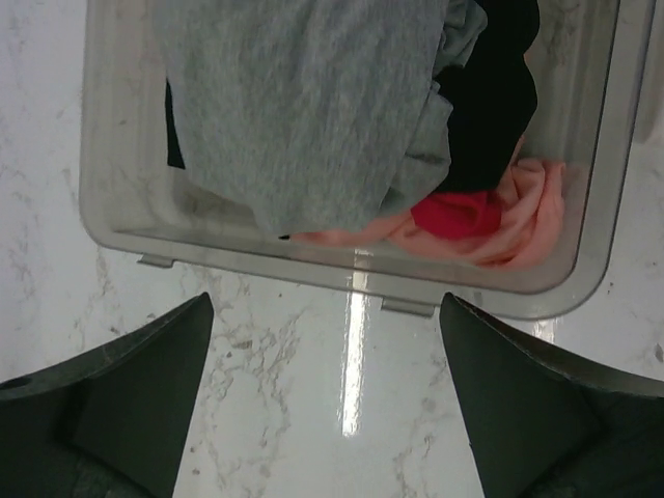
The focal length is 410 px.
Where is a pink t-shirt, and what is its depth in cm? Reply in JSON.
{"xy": [519, 222], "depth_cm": 27.0}
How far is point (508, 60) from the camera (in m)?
0.26
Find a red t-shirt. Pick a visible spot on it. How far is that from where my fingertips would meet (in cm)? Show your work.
Where the fingertips would meet: pixel (324, 306), depth ≈ 14.9 cm
Red t-shirt: pixel (458, 213), depth ≈ 26.8 cm
Forward = object depth - fingertip depth = 26.8 - 14.9 = 11.9 cm
Right of the fingertips ≈ 8.7 cm
Down from the fingertips ≈ -4.5 cm
Distance = sqrt(forward^2 + right^2 + down^2) = sqrt(11.9^2 + 8.7^2 + (-4.5)^2) = 15.4 cm
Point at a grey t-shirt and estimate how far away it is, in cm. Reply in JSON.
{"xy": [301, 113], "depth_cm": 20.9}
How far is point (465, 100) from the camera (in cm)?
24.8
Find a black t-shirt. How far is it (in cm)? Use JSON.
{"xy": [493, 93], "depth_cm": 25.5}
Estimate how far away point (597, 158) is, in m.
0.23
